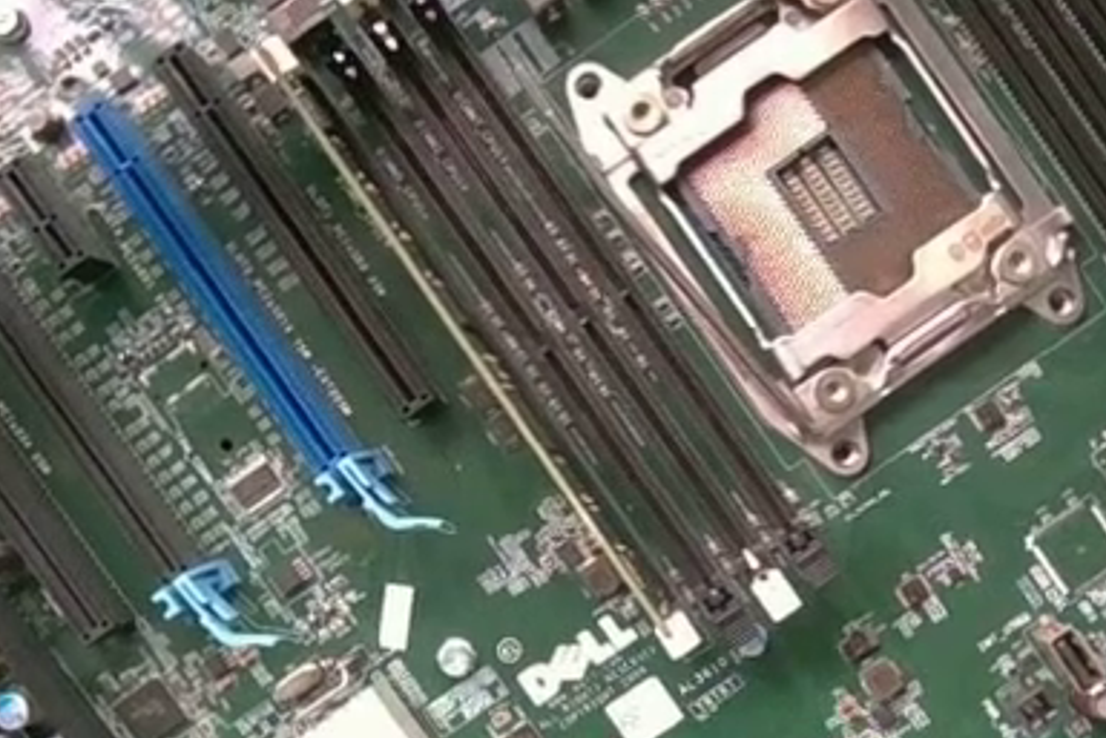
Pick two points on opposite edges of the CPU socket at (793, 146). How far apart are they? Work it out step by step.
True span ≈ 8.4 cm
Endpoints: (709, 26), (941, 358)
Apparent span = √((941 − 709)² + (358 − 26)²) = 405 px
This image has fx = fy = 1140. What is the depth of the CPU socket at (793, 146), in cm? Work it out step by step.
Depth = focal length × true span ÷ apparent span = 1140 × 8.4 ÷ 405 = 23.6 cm
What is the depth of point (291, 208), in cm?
23.0
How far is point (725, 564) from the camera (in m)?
0.241
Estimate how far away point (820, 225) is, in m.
0.238
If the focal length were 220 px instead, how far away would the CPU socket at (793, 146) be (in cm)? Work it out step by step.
Depth = focal length × true span ÷ apparent span = 220 × 8.4 ÷ 405 = 4.6 cm
